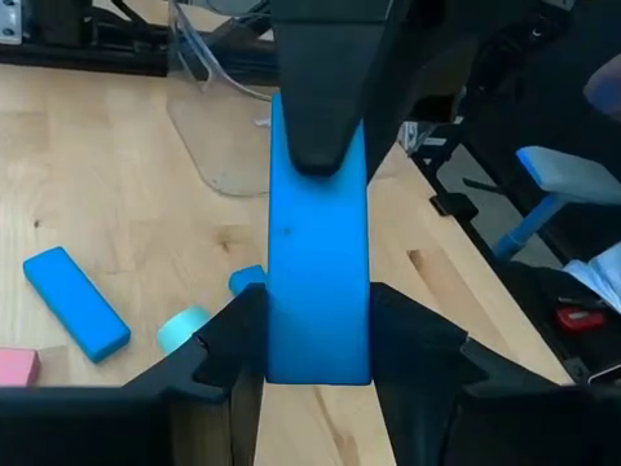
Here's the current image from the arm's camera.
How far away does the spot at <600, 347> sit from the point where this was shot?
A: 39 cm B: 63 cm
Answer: B
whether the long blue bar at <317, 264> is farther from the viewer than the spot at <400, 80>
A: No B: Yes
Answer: A
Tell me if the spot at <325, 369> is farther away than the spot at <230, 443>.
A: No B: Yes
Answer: B
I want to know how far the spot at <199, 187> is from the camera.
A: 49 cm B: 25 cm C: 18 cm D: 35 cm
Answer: D
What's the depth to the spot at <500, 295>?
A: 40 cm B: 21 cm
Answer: A
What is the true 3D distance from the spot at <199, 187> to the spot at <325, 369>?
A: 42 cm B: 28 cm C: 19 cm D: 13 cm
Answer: B
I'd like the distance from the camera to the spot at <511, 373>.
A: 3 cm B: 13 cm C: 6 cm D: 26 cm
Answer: C
